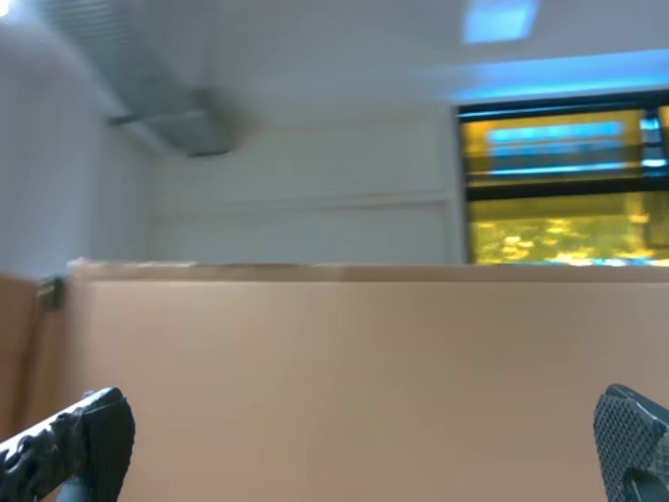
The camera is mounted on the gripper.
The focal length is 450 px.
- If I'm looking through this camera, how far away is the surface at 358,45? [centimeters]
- It's 220.9 centimeters away.
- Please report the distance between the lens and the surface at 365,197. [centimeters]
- Looks like 237.5 centimeters.
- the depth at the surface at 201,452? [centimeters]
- Roughly 78.4 centimeters from the viewpoint.
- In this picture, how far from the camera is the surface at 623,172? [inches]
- Approximately 88.5 inches.
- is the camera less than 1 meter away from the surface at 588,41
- Nope
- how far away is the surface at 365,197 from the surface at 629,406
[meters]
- About 2.321 meters, straight-line.
